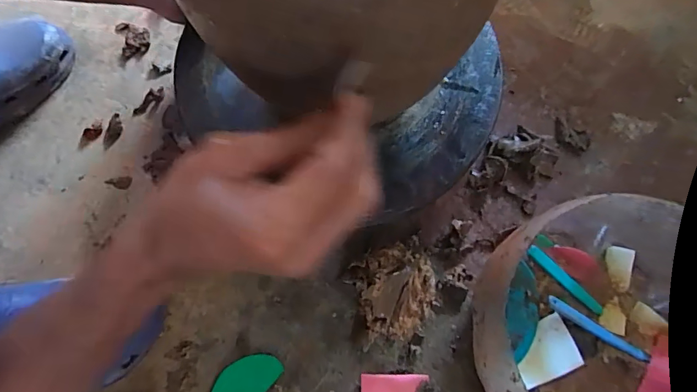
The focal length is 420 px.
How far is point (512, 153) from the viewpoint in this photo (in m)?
0.51

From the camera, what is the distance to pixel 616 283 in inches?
18.06

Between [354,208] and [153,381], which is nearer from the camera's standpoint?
[354,208]

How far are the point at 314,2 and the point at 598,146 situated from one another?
0.46 meters

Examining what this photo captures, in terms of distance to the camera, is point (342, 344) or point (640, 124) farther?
point (640, 124)

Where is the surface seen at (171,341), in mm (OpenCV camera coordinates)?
(-187, 154, 448)

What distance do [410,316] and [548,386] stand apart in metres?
0.15

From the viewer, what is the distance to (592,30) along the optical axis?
58.1 cm

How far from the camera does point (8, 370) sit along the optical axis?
0.808ft

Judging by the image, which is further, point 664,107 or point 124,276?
point 664,107

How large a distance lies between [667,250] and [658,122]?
19.9cm

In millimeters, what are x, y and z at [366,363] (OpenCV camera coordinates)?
(19, 176, 447)

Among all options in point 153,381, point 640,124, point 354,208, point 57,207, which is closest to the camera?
point 354,208

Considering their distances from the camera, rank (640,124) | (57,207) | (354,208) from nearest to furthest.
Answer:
(354,208) < (57,207) < (640,124)

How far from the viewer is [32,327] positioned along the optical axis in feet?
0.83

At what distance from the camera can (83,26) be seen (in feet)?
1.89

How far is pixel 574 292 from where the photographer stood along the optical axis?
458 mm

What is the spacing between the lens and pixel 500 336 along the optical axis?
1.117 ft

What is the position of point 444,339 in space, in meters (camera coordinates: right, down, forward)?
(0.103, 0.155, 0.456)

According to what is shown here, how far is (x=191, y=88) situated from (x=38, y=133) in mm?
231

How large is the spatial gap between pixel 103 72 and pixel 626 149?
0.68 m

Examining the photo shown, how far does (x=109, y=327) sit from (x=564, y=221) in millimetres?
433

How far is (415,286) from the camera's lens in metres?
0.47
